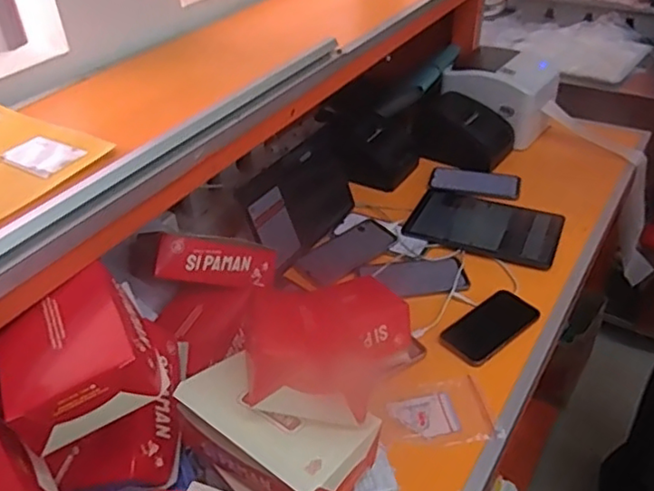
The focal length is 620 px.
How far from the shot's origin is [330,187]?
1129mm

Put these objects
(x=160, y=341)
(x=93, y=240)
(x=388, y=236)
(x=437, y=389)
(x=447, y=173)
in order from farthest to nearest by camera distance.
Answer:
(x=447, y=173) → (x=388, y=236) → (x=437, y=389) → (x=160, y=341) → (x=93, y=240)

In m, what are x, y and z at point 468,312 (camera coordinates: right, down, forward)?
(0.207, 0.097, 0.900)

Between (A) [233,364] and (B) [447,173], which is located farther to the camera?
(B) [447,173]

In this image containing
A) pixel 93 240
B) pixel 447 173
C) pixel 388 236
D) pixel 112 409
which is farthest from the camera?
pixel 447 173

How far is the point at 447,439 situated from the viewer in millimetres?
738

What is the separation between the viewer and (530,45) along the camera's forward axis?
174.3 centimetres

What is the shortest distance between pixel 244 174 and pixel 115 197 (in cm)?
43.8

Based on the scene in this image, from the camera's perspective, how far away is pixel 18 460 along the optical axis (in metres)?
0.533

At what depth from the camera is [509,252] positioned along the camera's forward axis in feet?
3.284

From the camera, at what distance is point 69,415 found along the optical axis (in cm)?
51.6

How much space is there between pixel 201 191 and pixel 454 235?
0.429m

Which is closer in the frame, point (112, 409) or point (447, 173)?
point (112, 409)

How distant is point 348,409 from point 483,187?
0.698 metres

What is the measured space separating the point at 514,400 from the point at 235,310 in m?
0.387

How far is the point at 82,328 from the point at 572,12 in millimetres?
1748

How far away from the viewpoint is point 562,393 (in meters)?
1.468

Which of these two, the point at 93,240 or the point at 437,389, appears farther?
the point at 437,389

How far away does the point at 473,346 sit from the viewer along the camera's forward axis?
0.853 m

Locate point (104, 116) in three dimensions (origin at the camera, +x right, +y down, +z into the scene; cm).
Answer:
(-30.3, -17.6, 84.0)

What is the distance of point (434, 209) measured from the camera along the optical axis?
1103 mm

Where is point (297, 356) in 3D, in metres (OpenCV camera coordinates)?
(-0.028, 0.104, 0.577)

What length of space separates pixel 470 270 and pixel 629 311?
3.374ft
